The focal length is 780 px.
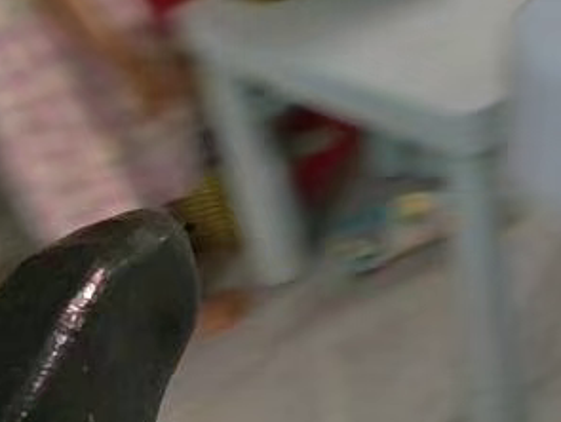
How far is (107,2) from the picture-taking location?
3.185ft

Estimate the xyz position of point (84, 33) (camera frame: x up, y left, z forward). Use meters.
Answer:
(0.208, 0.226, 0.951)

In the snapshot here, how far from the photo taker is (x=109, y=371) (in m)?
0.078

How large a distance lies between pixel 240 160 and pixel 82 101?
8.47 inches

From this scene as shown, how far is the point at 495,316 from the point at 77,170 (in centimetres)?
54.8

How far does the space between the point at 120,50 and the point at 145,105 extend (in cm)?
7.1

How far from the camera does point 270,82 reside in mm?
866

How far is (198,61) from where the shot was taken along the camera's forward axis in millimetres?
1007

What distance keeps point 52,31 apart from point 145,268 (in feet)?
3.095

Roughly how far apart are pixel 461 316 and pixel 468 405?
0.461 feet

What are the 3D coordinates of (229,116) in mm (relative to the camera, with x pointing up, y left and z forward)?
(123, 65, 1037)

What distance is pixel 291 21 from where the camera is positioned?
0.904m

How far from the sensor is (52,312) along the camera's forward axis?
0.074m

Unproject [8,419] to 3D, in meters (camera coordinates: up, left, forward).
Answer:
(-0.017, 0.021, 0.066)

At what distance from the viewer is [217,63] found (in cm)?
94.3

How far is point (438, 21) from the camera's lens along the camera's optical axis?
826 mm

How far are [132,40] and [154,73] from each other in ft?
0.153

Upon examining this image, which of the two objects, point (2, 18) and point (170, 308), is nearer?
point (170, 308)

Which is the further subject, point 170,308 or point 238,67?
point 238,67

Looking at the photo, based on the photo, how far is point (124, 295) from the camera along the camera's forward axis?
0.082 metres
